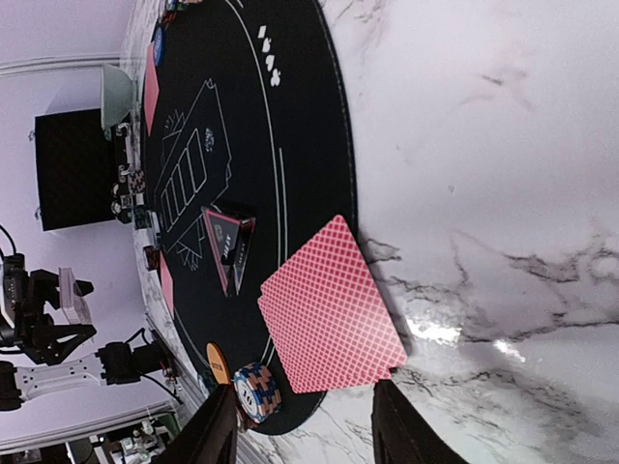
For moving the orange disc seen at (218, 362) to the blue disc seen at (160, 39), state the direction in the image: up or down.
[A] up
[B] down

A

Should a helper move the orange disc seen at (218, 362) left or right, as seen here, to put it in line with the gripper?
[A] left
[B] right

B

Horizontally speaking, would a leftward step take the gripper toward the blue disc seen at (160, 39)?
[A] No
[B] Yes

B

